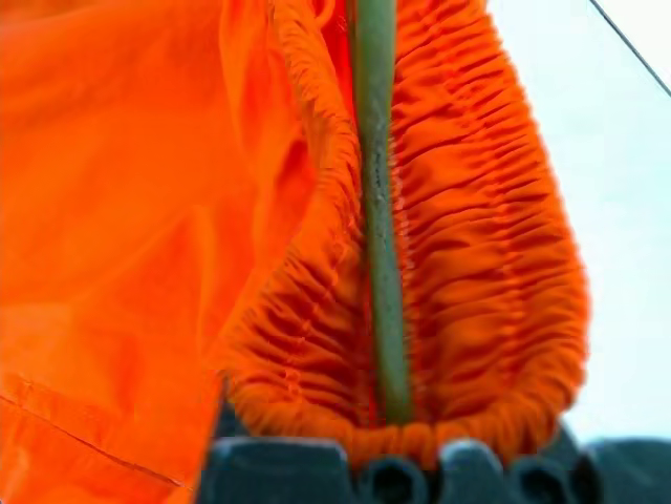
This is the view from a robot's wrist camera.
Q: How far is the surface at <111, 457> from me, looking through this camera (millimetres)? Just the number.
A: 184
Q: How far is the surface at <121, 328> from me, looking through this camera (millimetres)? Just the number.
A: 200
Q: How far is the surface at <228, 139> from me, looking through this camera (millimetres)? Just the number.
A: 211
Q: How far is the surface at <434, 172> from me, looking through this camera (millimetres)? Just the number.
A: 124
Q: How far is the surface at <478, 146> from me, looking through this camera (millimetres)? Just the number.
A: 124
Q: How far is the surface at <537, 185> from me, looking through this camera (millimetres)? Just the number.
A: 119
